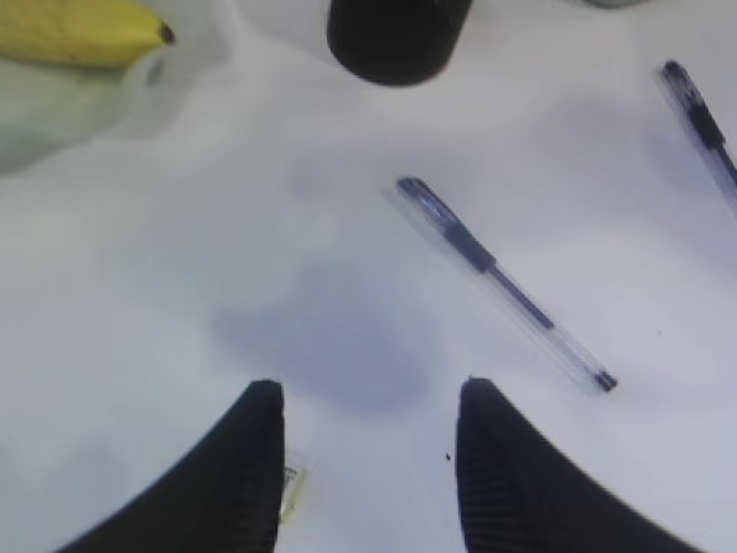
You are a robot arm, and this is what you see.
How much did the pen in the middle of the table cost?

Can't tell from the photo.

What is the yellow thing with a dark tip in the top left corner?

It looks like a banana.

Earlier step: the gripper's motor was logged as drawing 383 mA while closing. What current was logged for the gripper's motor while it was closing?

The logged current was 383 mA.

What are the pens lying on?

The pens are lying on a white surface.

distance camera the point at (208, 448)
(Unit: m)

0.092 m

